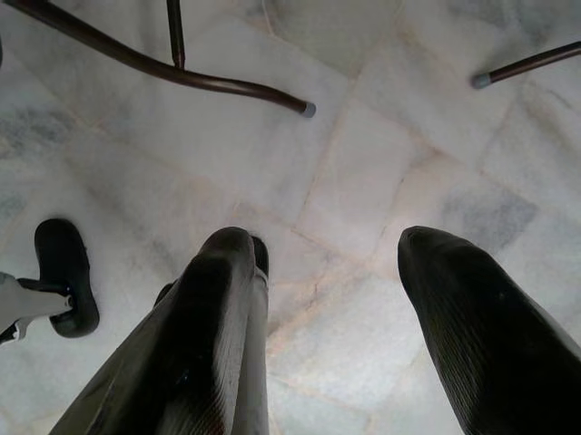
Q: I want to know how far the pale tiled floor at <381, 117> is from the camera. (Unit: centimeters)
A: 65.6 centimeters
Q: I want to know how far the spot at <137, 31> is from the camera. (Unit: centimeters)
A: 62.8 centimeters
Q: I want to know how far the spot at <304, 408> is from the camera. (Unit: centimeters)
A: 63.5 centimeters
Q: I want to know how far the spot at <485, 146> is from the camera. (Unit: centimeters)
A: 67.1 centimeters
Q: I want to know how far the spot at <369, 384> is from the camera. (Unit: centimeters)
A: 64.3 centimeters
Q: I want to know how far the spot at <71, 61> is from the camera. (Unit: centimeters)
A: 61.9 centimeters
